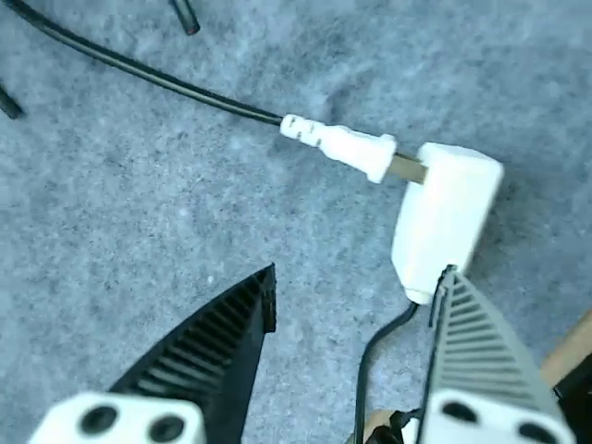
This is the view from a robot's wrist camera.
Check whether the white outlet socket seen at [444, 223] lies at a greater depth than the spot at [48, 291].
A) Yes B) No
B
